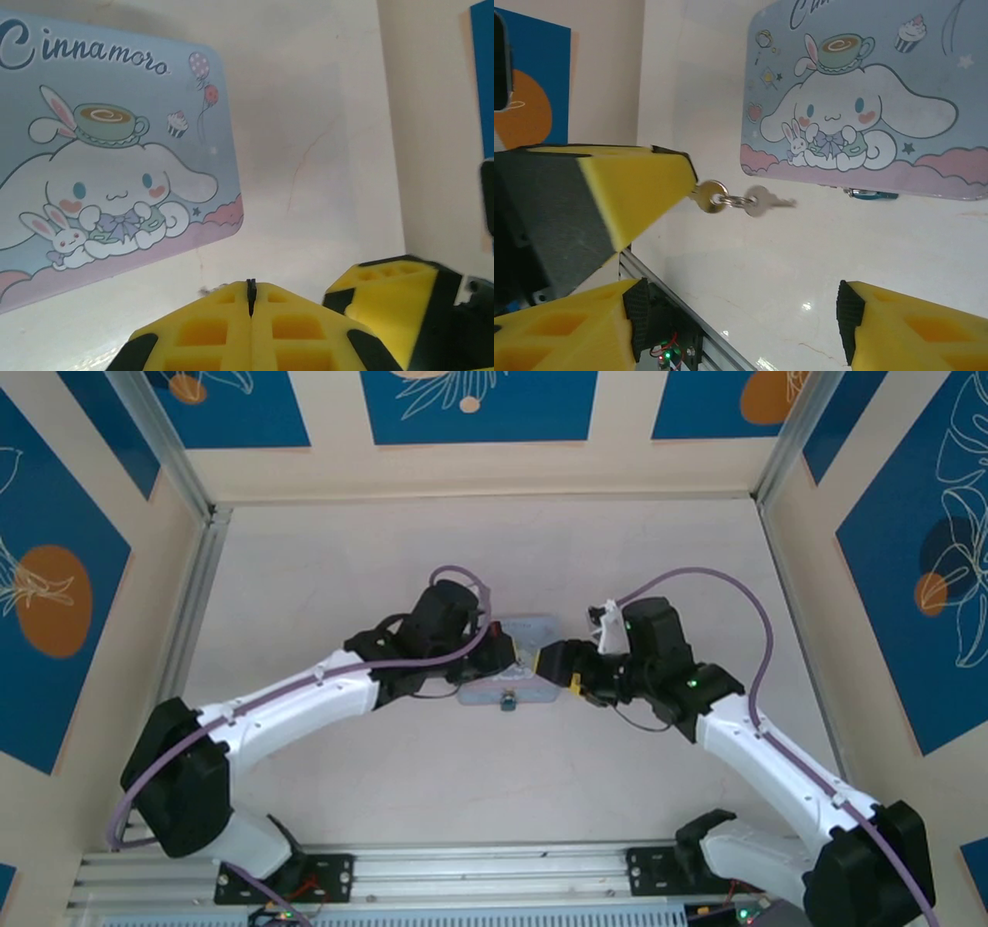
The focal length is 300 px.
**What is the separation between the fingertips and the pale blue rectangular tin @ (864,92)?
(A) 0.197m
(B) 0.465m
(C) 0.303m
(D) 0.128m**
D

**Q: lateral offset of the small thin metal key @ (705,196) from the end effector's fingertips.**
Left 0.016m.

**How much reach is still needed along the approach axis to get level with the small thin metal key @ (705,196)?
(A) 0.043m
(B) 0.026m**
A

